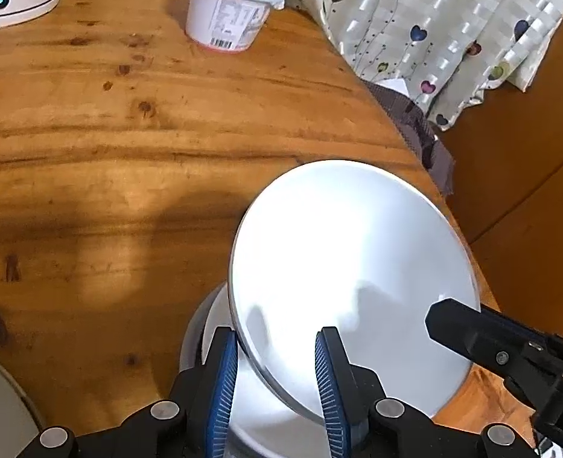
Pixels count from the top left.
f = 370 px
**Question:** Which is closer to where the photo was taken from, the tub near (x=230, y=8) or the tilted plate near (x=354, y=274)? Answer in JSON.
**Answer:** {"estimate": "tilted plate"}

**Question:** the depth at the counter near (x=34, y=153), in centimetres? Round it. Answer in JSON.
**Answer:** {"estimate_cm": 24}

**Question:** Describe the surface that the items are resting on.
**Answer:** They are on a brown wooden surface with visible grain and dark knots.

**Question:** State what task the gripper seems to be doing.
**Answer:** The gripper seems to be lifting a round white dish off a stack or placing it there.

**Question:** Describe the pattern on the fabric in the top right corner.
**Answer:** The pale fabric is printed with small hearts in several colours.

